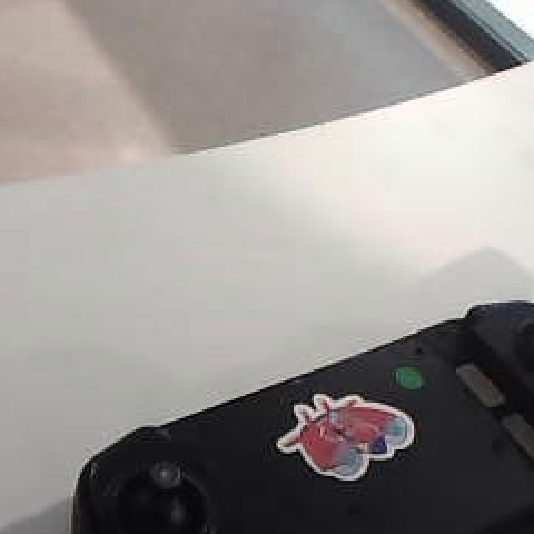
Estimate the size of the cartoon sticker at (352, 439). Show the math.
True size ≈ 3.5 cm
Edges: (297, 421), (395, 453)
Size in pixels = √((395 − 297)² + (453 − 421)²) = 103 px
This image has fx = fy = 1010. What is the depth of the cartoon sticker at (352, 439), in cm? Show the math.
Depth = focal length × true size ÷ size in pixels = 1010 × 3.5 ÷ 103 = 34.3 cm
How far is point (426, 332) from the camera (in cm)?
39.7
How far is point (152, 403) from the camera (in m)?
0.380
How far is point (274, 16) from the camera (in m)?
1.908
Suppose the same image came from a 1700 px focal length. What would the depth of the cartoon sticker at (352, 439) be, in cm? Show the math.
Depth = focal length × true size ÷ size in pixels = 1700 × 3.5 ÷ 103 = 57.8 cm
